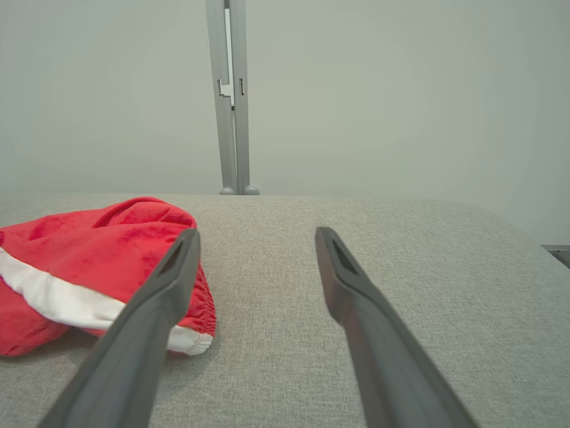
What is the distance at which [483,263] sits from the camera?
0.31 m

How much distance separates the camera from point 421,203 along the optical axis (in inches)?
16.65

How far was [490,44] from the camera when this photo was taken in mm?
547

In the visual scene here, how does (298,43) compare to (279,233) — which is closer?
(279,233)

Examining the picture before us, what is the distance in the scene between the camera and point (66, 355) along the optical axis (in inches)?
7.19

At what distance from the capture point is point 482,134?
64.5 centimetres

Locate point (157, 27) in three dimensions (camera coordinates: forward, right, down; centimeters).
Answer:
(51.4, -23.8, -35.0)

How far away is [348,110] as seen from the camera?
24.39 inches

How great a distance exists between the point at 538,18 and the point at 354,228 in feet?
1.71

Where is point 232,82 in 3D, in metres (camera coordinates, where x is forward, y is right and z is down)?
(0.586, -0.107, -0.269)

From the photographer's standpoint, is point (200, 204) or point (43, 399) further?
point (200, 204)

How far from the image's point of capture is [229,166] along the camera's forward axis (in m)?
0.67

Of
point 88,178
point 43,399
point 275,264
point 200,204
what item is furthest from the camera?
point 88,178

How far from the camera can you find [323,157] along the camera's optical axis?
0.67 metres

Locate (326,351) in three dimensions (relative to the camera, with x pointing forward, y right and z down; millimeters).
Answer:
(208, 28, 96)

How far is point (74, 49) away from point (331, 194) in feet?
2.04

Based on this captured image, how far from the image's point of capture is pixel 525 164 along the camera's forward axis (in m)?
0.69

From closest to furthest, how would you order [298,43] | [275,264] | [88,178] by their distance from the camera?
[275,264], [298,43], [88,178]

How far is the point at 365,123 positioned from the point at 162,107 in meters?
0.43

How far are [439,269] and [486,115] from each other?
482mm

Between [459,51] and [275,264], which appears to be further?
[459,51]

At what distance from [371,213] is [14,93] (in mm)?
734

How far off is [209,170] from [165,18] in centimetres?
30.9
